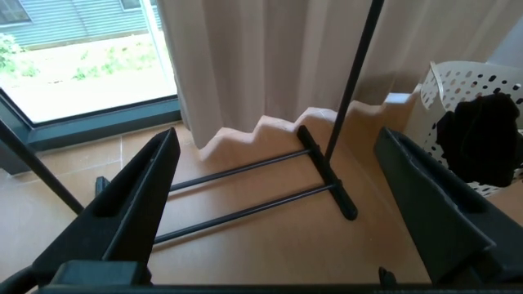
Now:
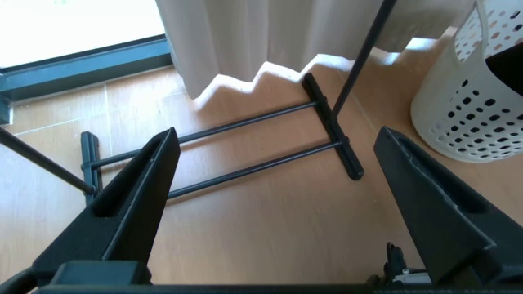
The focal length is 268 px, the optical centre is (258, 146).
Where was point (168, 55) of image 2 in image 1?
[178, 111]
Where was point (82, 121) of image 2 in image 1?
[98, 168]
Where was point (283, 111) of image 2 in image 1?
[280, 158]
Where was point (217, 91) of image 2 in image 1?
[221, 142]
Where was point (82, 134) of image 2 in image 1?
[98, 178]
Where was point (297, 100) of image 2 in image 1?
[293, 149]
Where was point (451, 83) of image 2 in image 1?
[423, 127]
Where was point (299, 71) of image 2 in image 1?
[293, 122]
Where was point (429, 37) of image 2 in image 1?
[403, 93]
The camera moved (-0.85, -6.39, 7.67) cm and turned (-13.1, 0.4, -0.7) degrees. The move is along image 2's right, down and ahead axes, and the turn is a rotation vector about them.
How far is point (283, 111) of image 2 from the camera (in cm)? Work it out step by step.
In image 1: (280, 158)
Lens distortion: small
Without the rotation = (280, 158) rotated by (13.1, -0.4, 0.7) degrees = (279, 96)
Shift in y = 96 - 111 = -15 px
Pixels from centre = 96 - 146 = -50 px
Depth = (focal length * move down - pixels from centre * move ahead) / shift = (268 * (-6.39) - (-50) * 7.67) / (-15) = (-1712.52 - (-383.5)) / (-15) = -1329.02 / (-15) = 88.6 cm
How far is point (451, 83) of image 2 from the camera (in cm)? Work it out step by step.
In image 1: (423, 127)
Lens distortion: small
Without the rotation = (423, 127) rotated by (13.1, -0.4, 0.7) degrees = (428, 66)
Shift in x = 428 - 451 = -23 px
Pixels from centre = 428 - 258 = 170 px
Depth = (focal length * move right - pixels from centre * move ahead) / shift = (268 * (-0.85) - 170 * 7.67) / (-23) = (-227.8 - 1303.9) / (-23) = -1531.7 / (-23) = 66.6 cm
